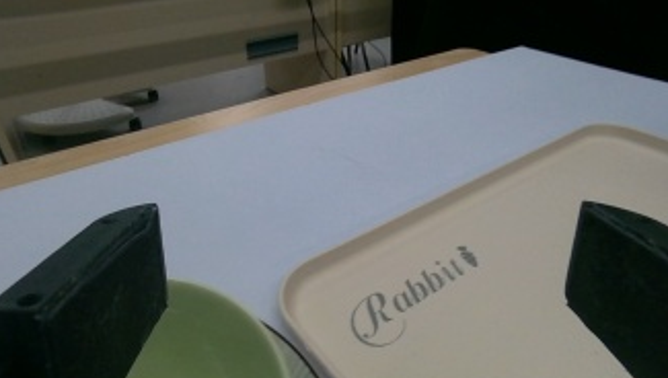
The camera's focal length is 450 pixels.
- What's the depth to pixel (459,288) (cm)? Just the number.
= 26.2
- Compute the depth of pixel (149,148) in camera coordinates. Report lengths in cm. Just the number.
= 40.5
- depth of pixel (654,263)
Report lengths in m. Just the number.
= 0.073
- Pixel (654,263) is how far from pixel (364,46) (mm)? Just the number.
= 1959
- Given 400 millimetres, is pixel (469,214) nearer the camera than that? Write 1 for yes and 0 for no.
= 1
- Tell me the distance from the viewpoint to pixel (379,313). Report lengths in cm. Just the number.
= 24.4
